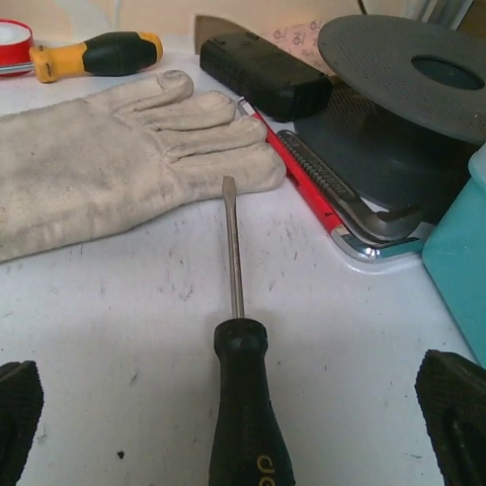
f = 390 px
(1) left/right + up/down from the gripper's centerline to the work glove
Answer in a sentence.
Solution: The offset is 84 mm to the left and 8 mm up.
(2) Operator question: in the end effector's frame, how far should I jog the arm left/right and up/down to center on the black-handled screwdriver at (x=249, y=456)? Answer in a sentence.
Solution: In the gripper's frame, pointing the fingers straight at the black-handled screwdriver at (x=249, y=456) calls for a shift of 9 mm to the right and 52 mm down.
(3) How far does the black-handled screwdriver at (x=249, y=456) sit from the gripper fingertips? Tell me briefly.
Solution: Roughly 55 mm.
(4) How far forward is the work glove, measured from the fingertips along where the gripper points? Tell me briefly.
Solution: About 144 mm, forward only.
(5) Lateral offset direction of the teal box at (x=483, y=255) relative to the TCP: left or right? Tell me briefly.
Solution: From what I can see, right.
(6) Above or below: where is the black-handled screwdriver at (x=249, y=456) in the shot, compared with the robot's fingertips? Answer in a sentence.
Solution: The black-handled screwdriver at (x=249, y=456) appears below the robot's fingertips in the shot.
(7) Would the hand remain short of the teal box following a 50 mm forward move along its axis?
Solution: yes
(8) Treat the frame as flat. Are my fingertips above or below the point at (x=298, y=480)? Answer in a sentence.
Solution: The fingertips appear above the point at (x=298, y=480) in the frame.
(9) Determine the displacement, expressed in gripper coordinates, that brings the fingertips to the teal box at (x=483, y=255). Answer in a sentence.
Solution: The hand-frame displacement from the fingertips to the teal box at (x=483, y=255) is 130 mm to the right, 22 mm down and 103 mm forward.
